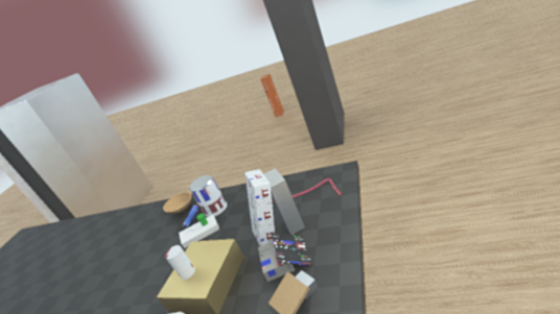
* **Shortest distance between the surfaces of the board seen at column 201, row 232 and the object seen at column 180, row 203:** 12 cm
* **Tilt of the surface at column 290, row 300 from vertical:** 66°
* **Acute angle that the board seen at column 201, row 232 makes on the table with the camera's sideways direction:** 23°
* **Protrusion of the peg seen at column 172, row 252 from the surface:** 7 cm
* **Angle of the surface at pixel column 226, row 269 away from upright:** 1°
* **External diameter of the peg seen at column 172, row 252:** 4 cm
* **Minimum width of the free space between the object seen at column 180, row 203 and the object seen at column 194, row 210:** 2 cm
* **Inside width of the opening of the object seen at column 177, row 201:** 9 cm
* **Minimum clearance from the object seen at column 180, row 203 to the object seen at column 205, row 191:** 7 cm
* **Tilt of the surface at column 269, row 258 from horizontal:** 0°
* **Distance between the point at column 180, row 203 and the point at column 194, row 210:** 11 cm
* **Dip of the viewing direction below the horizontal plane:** 27°
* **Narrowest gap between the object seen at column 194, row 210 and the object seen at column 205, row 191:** 3 cm
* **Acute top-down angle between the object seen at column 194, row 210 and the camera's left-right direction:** 79°
